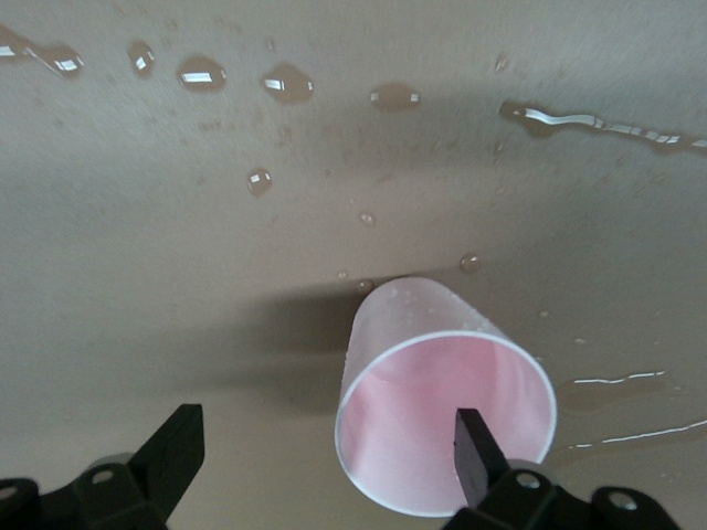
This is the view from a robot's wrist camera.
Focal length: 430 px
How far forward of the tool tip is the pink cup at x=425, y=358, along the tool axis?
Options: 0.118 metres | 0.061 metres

0.061 metres

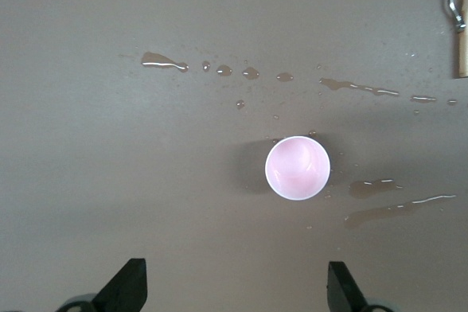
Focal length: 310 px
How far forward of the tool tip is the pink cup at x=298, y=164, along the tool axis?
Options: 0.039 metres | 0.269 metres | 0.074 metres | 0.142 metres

0.269 metres

